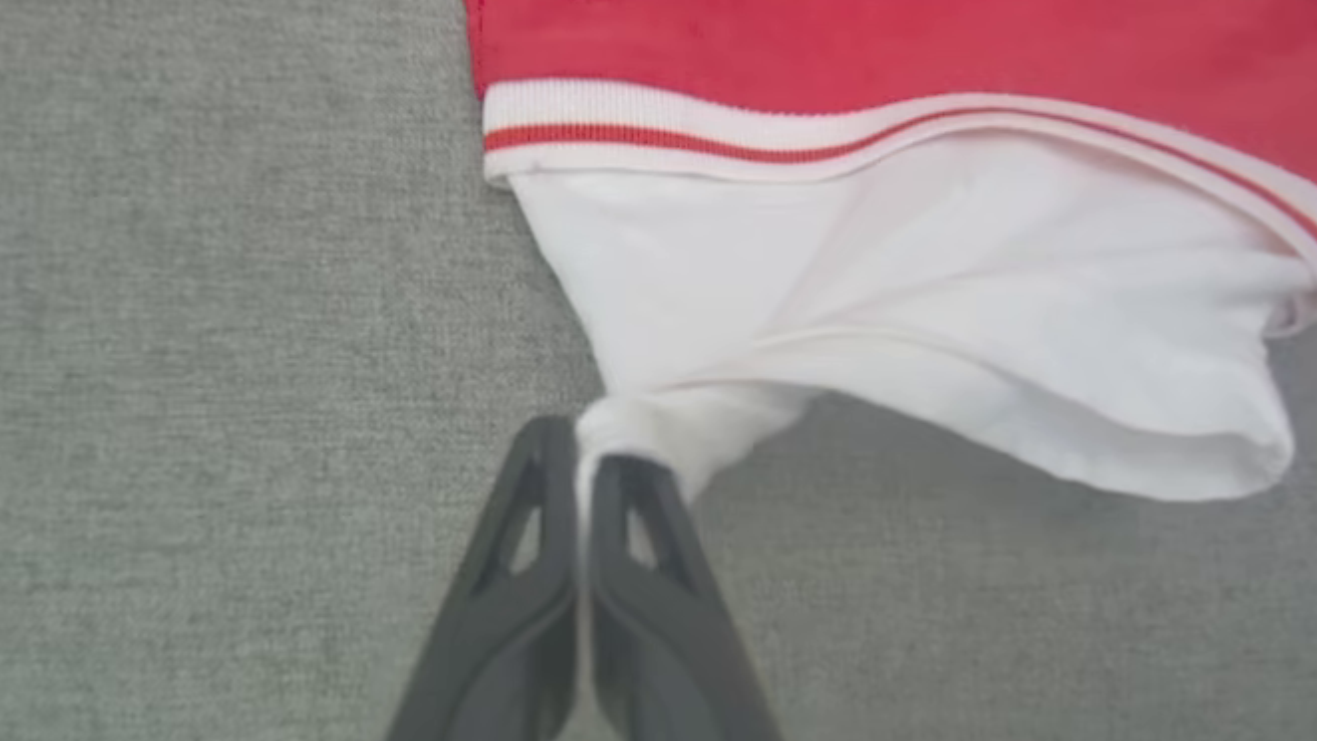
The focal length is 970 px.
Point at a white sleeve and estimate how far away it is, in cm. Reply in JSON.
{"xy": [945, 305], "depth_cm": 15.0}
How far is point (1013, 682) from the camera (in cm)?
16.6
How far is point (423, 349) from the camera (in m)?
0.16
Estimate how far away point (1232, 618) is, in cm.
17.5
